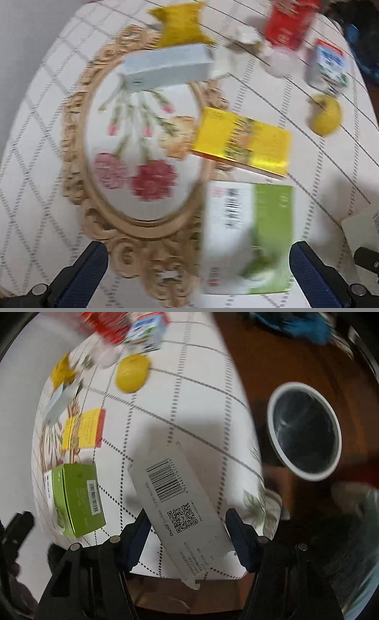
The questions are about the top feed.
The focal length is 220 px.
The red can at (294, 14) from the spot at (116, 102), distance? About 24.6 cm.
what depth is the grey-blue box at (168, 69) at About 23.5 cm.
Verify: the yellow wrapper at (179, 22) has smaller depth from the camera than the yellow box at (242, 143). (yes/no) No.
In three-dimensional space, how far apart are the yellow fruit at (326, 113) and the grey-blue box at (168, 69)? About 18.8 cm.
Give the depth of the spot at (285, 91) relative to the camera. About 24.2 cm.
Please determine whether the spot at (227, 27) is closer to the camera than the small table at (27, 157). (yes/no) No.
